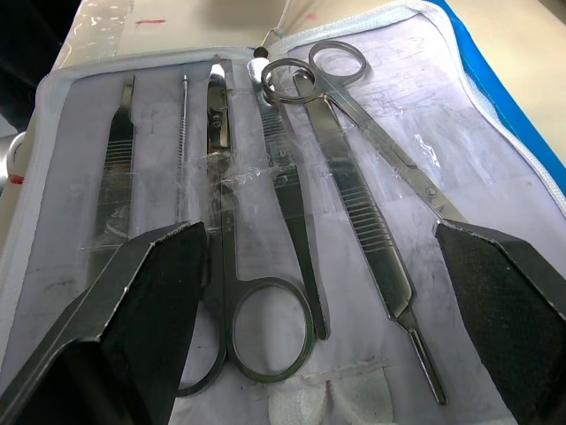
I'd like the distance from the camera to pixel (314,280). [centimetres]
I'd estimate 9.4 cm.
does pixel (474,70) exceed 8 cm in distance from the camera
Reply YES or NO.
YES
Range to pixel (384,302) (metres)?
I'd say 0.089 m.
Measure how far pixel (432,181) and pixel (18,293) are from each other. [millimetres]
That's roughly 123 mm.
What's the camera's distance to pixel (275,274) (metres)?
Close to 0.096 m.
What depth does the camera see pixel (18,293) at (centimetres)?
9.4 cm, roughly.
